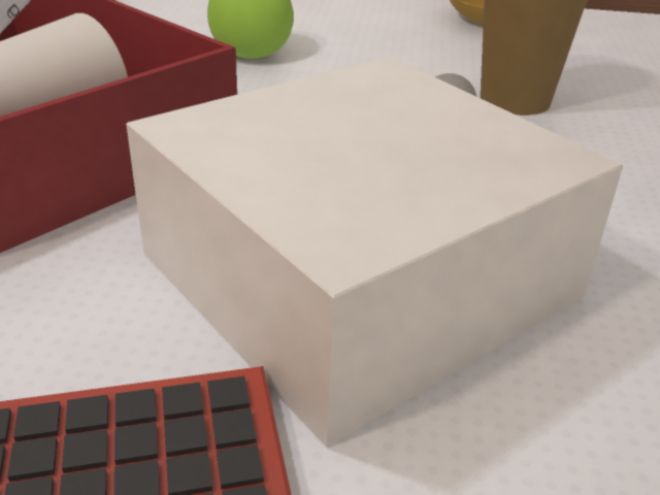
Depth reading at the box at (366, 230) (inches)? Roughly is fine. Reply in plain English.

I'd estimate 12 inches.

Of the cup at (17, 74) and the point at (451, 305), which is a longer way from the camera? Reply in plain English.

Farther: the cup at (17, 74)

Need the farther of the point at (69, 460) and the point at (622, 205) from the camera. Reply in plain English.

The point at (622, 205) is the farther one.

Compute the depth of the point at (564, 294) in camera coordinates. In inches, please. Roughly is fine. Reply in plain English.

Looks like 15 inches.

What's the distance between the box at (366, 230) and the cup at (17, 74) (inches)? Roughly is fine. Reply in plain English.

Roughly 11 inches.

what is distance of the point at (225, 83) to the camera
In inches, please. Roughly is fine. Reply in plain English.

Roughly 19 inches from the viewpoint.

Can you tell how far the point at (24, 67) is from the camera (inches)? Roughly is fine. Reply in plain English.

Close to 18 inches.

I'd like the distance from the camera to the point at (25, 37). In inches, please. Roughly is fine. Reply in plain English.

Depth: 19 inches.

